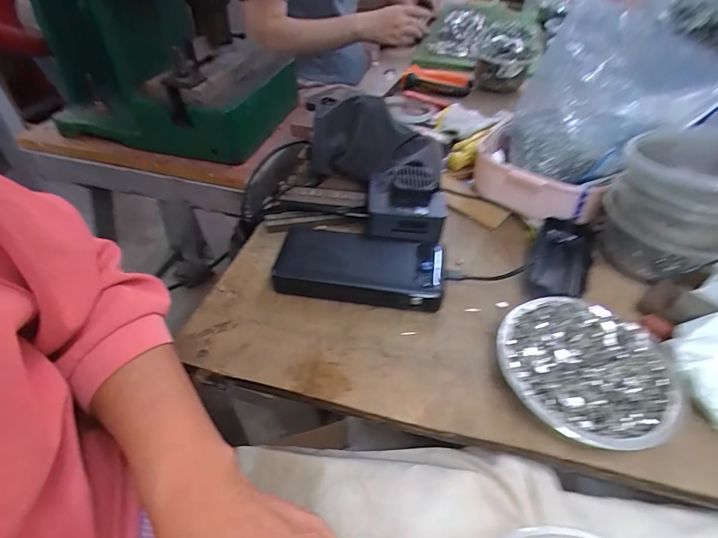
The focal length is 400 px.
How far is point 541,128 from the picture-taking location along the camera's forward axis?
0.433 metres

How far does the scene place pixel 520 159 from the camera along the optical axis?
43.5 centimetres

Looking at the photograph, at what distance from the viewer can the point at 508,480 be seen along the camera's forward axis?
0.957ft

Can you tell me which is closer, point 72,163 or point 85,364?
point 85,364

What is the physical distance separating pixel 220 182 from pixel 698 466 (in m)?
0.575

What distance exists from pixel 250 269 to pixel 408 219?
0.159 meters

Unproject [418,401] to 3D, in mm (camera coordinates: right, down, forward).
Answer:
(44, 98, 299)

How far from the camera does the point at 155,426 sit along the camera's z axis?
229 millimetres

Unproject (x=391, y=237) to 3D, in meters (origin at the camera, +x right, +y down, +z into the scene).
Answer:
(0.032, -0.031, 0.398)

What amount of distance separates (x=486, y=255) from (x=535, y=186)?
0.089 meters

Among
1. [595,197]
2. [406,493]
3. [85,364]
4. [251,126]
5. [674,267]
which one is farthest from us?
[251,126]

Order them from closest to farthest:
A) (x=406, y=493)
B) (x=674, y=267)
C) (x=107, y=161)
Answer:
(x=406, y=493) < (x=674, y=267) < (x=107, y=161)

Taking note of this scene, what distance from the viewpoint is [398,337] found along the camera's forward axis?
13.31 inches

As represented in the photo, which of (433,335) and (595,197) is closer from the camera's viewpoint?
(433,335)

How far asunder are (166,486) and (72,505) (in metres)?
0.066

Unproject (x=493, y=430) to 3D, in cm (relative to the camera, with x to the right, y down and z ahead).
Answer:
(9.5, 11.5, 28.7)

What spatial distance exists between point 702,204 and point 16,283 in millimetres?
467

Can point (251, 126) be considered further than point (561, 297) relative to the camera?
Yes

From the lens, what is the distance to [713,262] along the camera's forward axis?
357mm

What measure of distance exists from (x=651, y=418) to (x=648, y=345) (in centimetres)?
5.6

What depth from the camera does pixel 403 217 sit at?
389mm

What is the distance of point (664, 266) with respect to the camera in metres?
0.365

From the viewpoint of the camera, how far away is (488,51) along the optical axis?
64.1 cm
